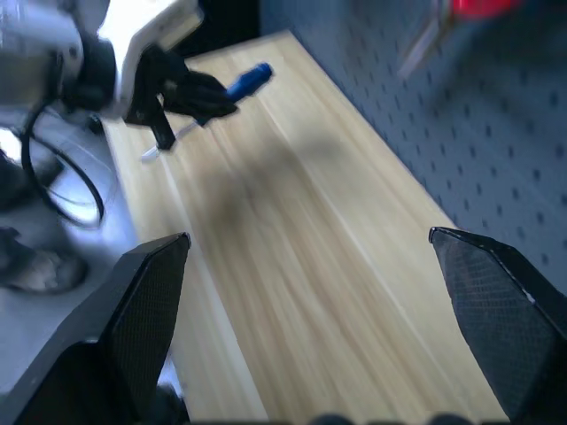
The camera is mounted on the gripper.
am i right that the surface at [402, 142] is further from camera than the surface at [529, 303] Yes
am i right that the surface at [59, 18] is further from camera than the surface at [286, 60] No
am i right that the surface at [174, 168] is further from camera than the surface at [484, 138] Yes
